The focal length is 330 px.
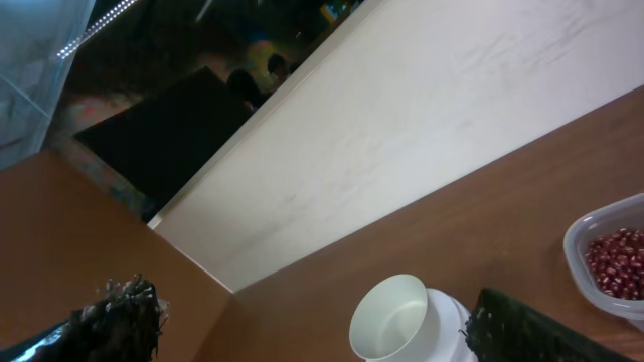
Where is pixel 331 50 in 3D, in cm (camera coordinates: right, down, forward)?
(2.3, -24.7, 62.0)

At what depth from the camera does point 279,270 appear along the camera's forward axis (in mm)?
1020

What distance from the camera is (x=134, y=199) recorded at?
1147 mm

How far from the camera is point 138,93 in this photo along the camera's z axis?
2.87 meters

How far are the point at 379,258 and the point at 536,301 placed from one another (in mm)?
324

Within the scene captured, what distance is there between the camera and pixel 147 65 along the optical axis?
2.86 m

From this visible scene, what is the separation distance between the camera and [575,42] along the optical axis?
1.660 ft

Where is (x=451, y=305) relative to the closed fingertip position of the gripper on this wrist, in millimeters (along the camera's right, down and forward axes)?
(167, 122, 315)

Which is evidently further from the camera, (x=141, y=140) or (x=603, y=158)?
(x=141, y=140)

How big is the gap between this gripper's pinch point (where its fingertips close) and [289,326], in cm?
70.0

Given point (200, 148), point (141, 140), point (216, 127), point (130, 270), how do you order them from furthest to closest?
point (216, 127)
point (200, 148)
point (141, 140)
point (130, 270)

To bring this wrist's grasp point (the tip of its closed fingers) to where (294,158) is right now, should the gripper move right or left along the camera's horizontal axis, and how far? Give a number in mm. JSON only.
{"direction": "left", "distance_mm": 59}

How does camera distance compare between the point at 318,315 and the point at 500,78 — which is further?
the point at 318,315

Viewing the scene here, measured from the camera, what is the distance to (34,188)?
92.6cm

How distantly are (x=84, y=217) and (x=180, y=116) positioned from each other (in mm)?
560

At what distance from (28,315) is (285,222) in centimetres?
65.7

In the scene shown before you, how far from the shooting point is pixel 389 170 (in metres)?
0.72

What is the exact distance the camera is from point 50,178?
0.96 m

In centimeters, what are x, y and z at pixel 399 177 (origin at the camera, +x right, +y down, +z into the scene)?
(17.9, -0.7, 72.6)

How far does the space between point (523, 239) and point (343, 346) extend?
33.1 cm

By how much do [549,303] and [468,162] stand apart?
1.146 ft

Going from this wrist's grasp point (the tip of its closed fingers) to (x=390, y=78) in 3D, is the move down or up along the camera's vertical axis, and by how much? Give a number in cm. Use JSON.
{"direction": "up", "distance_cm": 22.7}

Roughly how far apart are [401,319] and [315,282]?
0.38 meters

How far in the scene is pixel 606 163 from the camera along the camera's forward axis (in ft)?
1.47

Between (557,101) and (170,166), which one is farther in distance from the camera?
(170,166)

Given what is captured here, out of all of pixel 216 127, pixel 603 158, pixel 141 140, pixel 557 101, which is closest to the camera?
pixel 603 158

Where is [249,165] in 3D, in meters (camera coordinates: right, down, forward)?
(-0.179, -0.038, 0.832)
